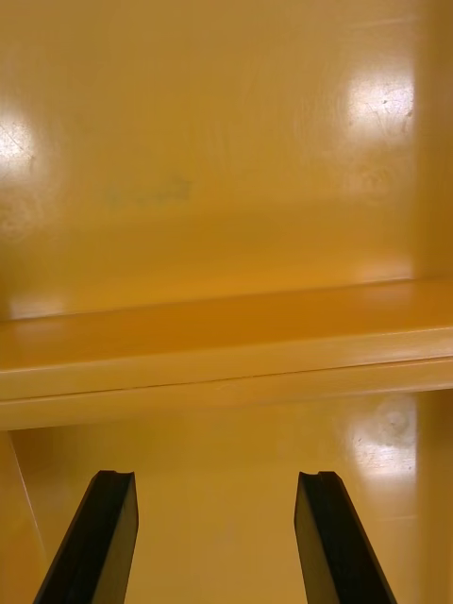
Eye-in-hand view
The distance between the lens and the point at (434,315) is 17.3 cm.
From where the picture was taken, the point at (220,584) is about 28.6 cm away.
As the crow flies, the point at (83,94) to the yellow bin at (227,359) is 15.7 cm.
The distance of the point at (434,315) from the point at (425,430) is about 11.8 cm.
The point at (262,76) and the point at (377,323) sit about 13.8 cm from each other.
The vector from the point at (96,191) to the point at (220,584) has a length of 30.0 cm.
